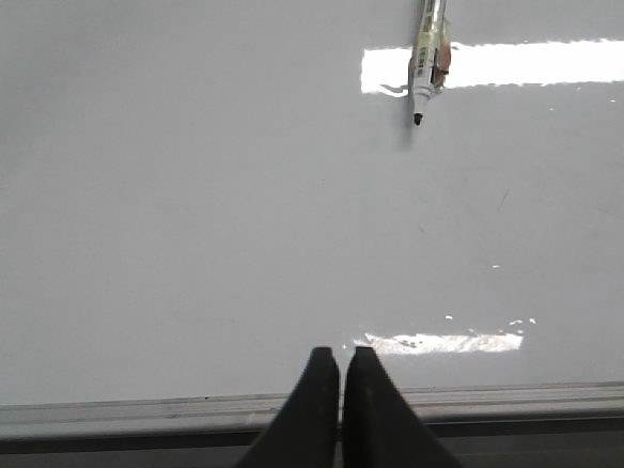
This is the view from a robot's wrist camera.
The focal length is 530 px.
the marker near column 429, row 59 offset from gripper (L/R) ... Right: 6.5 centimeters
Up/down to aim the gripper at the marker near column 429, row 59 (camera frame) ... Up
